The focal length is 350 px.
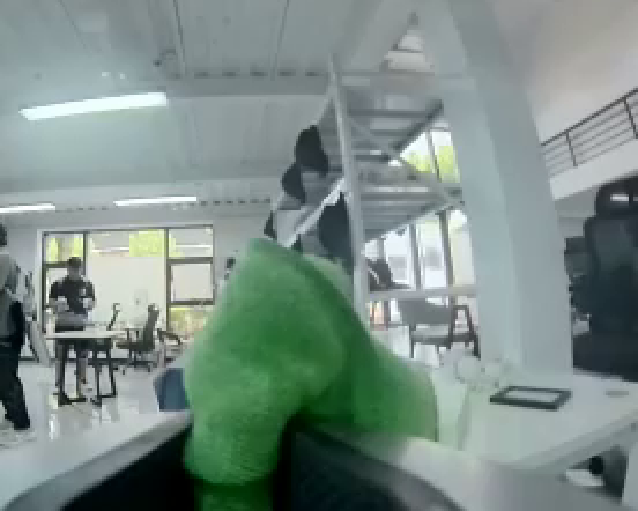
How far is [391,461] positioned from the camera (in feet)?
0.234

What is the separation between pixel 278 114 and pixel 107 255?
306.7 cm

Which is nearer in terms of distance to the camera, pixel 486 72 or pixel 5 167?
pixel 486 72

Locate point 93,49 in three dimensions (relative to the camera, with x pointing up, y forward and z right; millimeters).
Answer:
(1548, 1978, -1611)

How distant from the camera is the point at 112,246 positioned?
14.147ft

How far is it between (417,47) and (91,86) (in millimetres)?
2770

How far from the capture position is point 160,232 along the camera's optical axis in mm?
4539

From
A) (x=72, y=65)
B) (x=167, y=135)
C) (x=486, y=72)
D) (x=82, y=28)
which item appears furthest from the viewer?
(x=167, y=135)

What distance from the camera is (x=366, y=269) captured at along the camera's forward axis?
1224 millimetres

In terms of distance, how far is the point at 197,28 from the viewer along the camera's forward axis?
2.064m

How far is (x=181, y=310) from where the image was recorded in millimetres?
4481

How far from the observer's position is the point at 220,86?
2630mm

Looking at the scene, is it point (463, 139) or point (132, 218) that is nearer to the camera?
point (463, 139)

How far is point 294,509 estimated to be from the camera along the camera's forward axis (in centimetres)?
8.7

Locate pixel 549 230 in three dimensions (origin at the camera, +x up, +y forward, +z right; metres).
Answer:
(0.083, 1.170, 0.820)

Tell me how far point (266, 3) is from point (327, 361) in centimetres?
255.4

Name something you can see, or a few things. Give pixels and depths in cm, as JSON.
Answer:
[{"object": "cloth", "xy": [276, 354], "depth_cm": 8.8}]

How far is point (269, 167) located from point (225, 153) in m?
0.695
